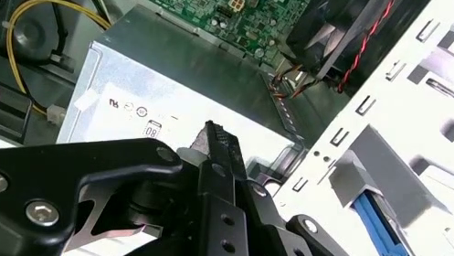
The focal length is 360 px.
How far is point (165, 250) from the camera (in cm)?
8.4
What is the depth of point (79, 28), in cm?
33.5
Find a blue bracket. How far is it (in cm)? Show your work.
Position in the image: (393, 253)
Edge pixels: (376, 250), (397, 238)
Apparent size = sqrt((397 - 376)^2 + (250 - 238)^2) = 24 px
Physical size ≈ 2.0 cm
Distance = focal length * physical size / apparent size = 360 * 2.0 / 24 = 30.0 cm
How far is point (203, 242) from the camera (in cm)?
8.0
